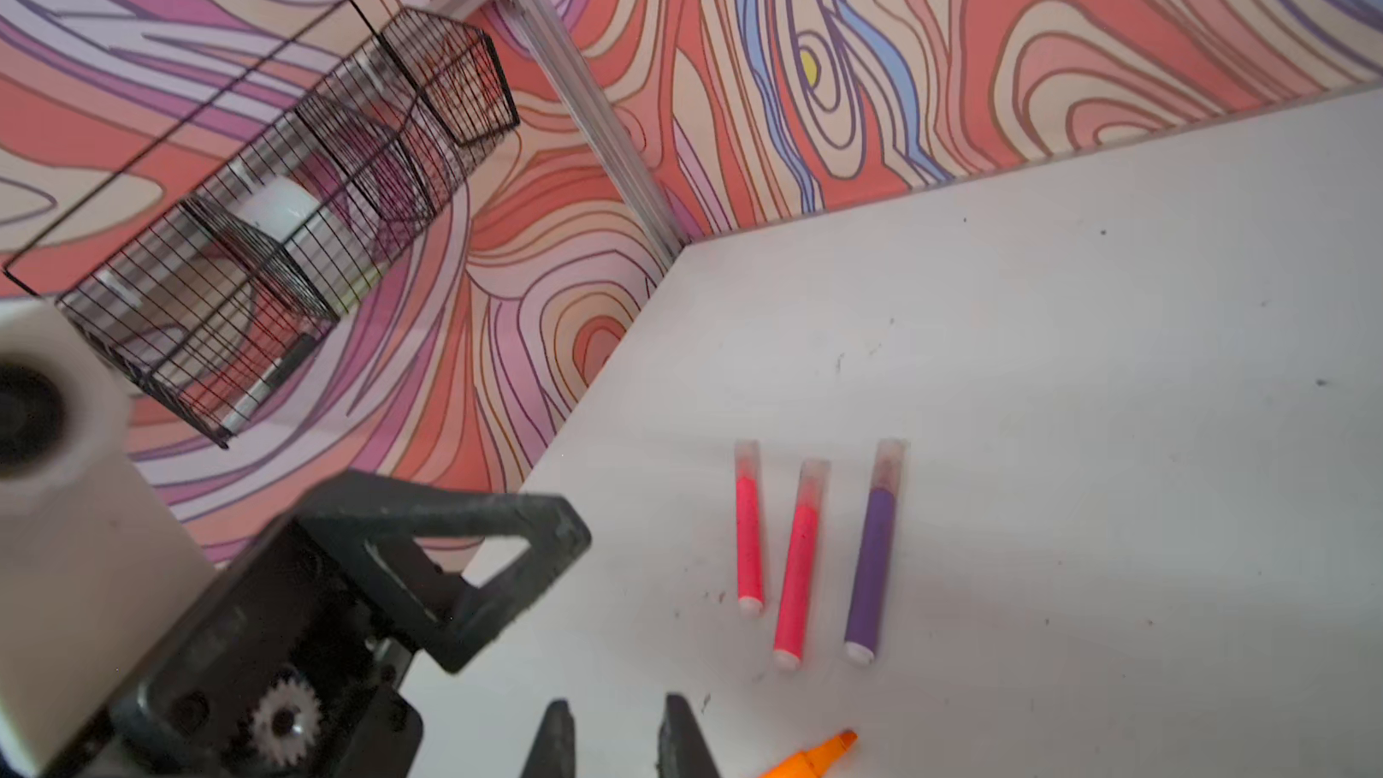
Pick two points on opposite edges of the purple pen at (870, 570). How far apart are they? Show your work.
Actual size: about 13.4 cm
Opposite edges: (858, 661), (888, 442)
Size in pixels = sqrt((888 - 858)^2 + (661 - 442)^2) = 221 px
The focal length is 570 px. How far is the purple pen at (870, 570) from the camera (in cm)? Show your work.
Depth = focal length * actual size / size in pixels = 570 * 13.4 / 221 = 34.6 cm
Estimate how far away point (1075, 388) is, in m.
0.330
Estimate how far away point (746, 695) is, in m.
0.329
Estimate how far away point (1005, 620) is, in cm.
27.7
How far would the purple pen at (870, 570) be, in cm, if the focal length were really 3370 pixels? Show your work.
Depth = focal length * actual size / size in pixels = 3370 * 13.4 / 221 = 204.3 cm
